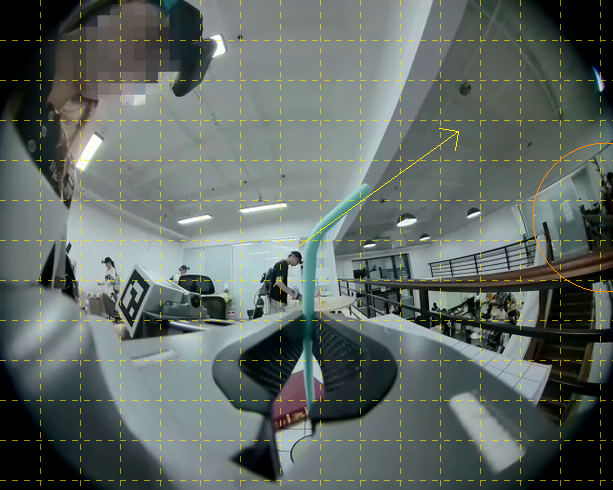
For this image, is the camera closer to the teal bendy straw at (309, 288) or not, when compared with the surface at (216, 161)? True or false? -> True.
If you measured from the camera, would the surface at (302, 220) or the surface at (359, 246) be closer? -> The surface at (302, 220).
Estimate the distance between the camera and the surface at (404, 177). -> Roughly 315 centimeters.
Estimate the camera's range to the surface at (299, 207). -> Roughly 453 centimeters.
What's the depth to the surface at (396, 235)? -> Roughly 552 centimeters.
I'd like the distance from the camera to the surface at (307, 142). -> Roughly 262 centimeters.
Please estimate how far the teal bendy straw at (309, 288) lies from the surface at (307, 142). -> Roughly 325 centimeters.
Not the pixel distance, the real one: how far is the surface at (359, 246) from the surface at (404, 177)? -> Roughly 314 centimeters.
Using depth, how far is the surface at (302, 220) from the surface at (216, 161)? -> Roughly 280 centimeters.
